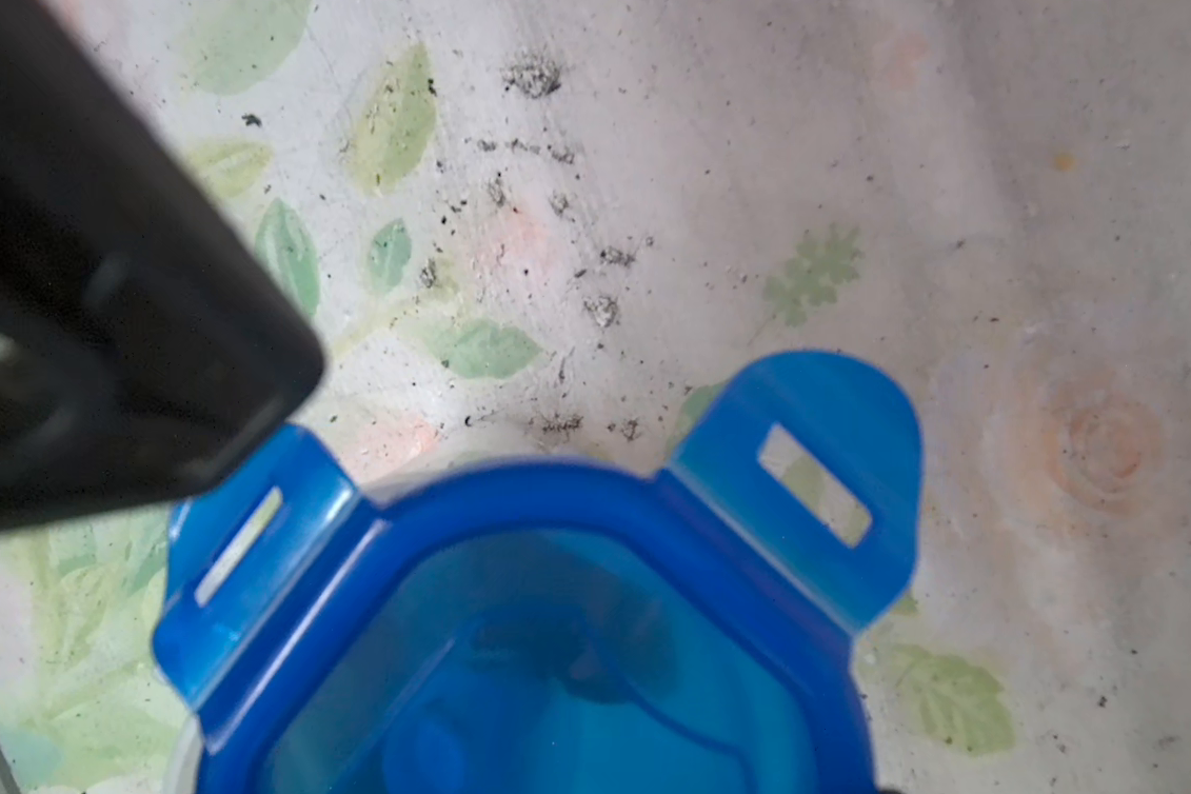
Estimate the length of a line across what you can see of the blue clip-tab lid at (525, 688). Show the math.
True span ≈ 8.1 cm
Opposite edges: (176, 688), (856, 688)
Span in the image = 856 − 176 = 680 px
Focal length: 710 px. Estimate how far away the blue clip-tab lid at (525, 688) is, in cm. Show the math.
Distance from the camera = focal length × true span / span in the image = 710 × 8.1 / 680 = 8.5 cm
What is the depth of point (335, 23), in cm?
21.8
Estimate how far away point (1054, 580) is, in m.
0.24
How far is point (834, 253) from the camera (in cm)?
22.7
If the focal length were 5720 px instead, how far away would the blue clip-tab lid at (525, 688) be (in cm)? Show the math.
Distance from the camera = focal length × true span / span in the image = 5720 × 8.1 / 680 = 68.1 cm
